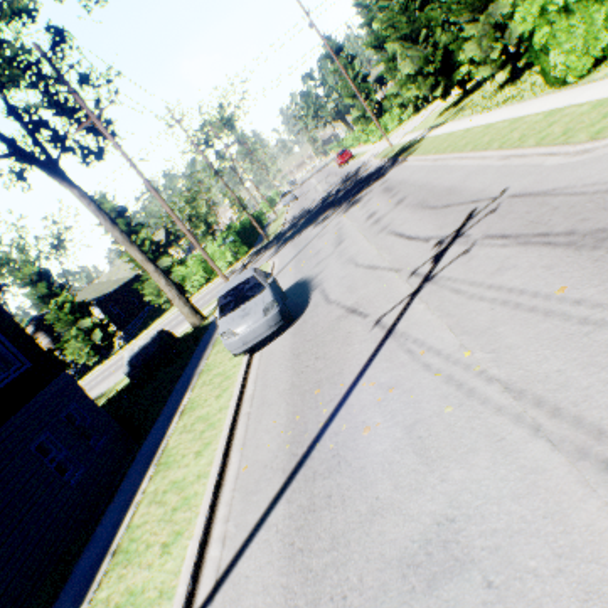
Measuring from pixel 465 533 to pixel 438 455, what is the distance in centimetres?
119

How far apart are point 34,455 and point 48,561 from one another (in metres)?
3.10

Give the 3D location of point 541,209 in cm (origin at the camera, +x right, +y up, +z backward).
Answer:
(428, 166, -956)

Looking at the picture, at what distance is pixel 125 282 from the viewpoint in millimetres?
55639

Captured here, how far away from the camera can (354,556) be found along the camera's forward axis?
16.4 ft

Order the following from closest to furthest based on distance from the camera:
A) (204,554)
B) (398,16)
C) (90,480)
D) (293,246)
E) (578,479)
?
(578,479)
(204,554)
(90,480)
(293,246)
(398,16)

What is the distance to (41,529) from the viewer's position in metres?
13.6

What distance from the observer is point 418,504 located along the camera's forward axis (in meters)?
5.02

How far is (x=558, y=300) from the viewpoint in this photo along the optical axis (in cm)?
650

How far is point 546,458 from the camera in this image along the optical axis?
4427 mm

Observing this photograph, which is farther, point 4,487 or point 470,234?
point 4,487

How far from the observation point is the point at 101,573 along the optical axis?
8402mm

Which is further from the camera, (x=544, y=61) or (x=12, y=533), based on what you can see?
(x=544, y=61)

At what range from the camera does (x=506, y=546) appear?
12.9ft

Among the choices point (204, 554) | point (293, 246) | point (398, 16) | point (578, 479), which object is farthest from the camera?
point (398, 16)

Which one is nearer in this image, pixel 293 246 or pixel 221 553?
pixel 221 553

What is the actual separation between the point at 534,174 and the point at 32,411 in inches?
592

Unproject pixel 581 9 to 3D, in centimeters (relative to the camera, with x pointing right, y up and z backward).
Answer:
(826, 864, -1610)

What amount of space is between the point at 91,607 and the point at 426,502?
18.1ft

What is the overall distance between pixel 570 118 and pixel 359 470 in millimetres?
11414

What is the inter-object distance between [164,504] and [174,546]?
1740mm

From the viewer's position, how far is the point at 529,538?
12.7 feet

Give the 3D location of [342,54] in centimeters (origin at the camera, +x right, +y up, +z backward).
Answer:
(443, 2685, -6055)
